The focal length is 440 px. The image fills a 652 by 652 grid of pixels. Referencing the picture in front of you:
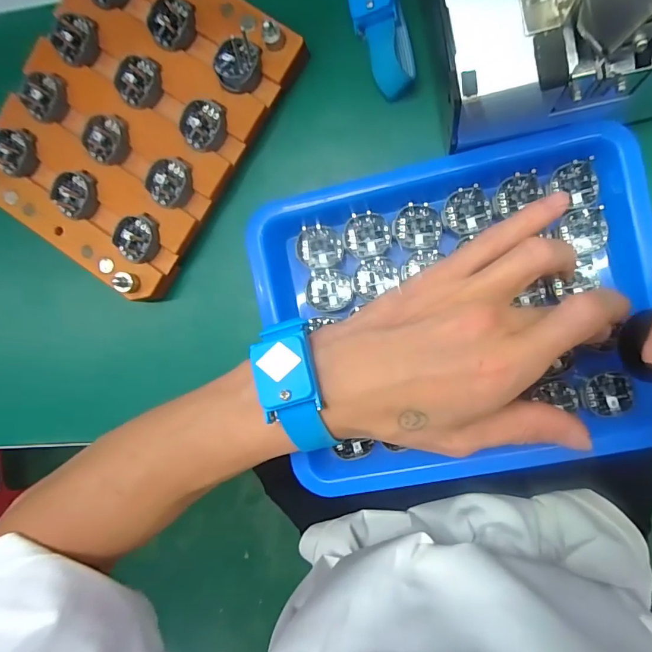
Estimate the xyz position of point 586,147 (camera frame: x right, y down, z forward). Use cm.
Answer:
(14.0, -9.4, 22.6)

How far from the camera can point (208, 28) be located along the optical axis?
283 mm

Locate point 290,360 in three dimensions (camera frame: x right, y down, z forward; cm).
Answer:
(-1.4, 1.6, 19.7)

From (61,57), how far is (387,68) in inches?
7.99

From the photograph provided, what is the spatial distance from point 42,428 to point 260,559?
0.94m

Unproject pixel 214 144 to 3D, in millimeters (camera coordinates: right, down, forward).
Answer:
(-63, -108, 280)

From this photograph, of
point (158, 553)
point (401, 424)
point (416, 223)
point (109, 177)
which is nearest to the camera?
point (401, 424)

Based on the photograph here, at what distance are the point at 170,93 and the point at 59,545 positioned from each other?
0.27 m

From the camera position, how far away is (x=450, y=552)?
32.4cm

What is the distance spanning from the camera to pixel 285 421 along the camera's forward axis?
207 millimetres

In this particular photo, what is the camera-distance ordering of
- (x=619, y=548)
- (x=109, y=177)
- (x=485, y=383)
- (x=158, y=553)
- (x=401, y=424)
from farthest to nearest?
(x=158, y=553) → (x=619, y=548) → (x=109, y=177) → (x=401, y=424) → (x=485, y=383)

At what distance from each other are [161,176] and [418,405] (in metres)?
0.21

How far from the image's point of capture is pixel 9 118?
0.31 meters

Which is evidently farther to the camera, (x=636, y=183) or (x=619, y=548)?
(x=619, y=548)

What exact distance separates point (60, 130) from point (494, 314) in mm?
297

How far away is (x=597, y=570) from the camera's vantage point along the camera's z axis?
0.35 meters

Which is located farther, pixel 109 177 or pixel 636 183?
pixel 109 177

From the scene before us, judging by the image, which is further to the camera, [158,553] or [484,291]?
[158,553]

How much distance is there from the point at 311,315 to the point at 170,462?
0.11m

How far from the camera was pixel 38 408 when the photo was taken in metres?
0.39

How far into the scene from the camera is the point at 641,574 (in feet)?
1.22

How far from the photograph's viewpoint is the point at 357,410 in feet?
0.65

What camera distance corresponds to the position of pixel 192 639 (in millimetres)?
1140
